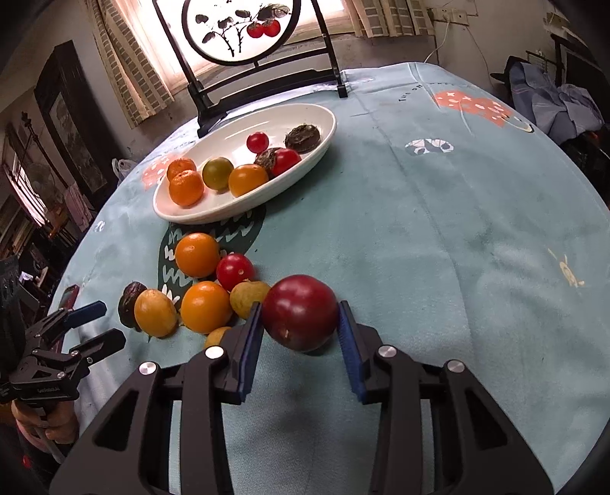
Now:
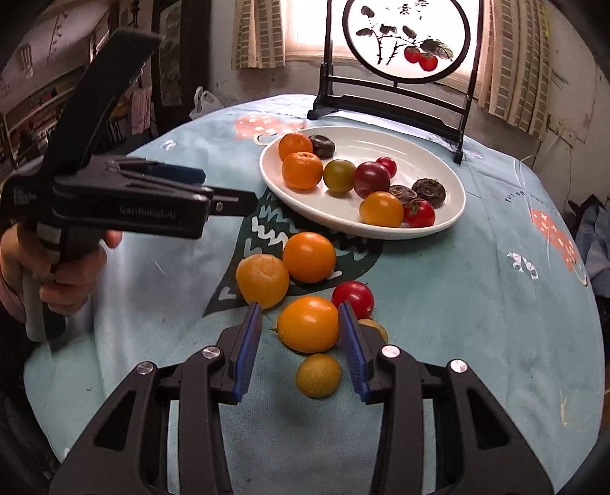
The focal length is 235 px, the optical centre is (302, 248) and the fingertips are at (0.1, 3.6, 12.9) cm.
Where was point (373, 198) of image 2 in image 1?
[233, 176]
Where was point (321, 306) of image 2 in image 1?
[206, 288]
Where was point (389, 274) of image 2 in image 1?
[274, 230]
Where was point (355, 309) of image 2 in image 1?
[231, 279]
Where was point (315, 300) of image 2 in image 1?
[201, 286]
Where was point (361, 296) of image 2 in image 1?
[234, 264]
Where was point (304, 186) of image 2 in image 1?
[192, 199]
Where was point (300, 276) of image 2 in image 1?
[195, 273]
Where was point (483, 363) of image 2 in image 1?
[412, 268]
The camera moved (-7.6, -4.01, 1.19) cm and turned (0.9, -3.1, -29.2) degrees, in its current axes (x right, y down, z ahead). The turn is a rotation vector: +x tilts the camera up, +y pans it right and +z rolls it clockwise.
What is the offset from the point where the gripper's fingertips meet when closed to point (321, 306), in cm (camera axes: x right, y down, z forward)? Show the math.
Same point in image 1: (206, 288)
Lens distortion: too large to triangulate
Depth ≈ 13.5 cm
Right of the camera = (x - centre x) · depth / focal length = (321 - 302) · 13.5 / 235 = 1.1 cm
Down from the camera = (y - centre y) · depth / focal length = (306 - 248) · 13.5 / 235 = 3.3 cm
Offset = (right, down, depth) - fingertips = (1.1, 3.3, 13.5) - (0.1, 3.6, 12.9) = (1.0, -0.3, 0.6) cm
Is that point where the fingertips would close? maybe
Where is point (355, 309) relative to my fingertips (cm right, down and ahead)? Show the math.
Same point in image 1: (231, 279)
Lens distortion: small
With the camera's turn undone = (231, 279) rotated by (-0.9, 3.1, 29.2) degrees = (237, 247)
Parallax in x = 237 - 355 = -118 px
Pixels from centre = 237 - 302 = -65 px
Depth = (focal length · move right - pixels from centre · move ahead) / parallax = (235 · (-7.6) - (-65) · 1.19) / (-118) = (-1786 - (-77.35)) / (-118) = -1708.65 / (-118) = 14.5 cm
Right of the camera ≈ 3.5 cm
Down from the camera ≈ 3.9 cm
Offset = (right, down, depth) - fingertips = (3.5, 3.9, 14.5) - (0.1, 3.6, 12.9) = (3.4, 0.3, 1.6) cm
Is that point where the fingertips would close? maybe
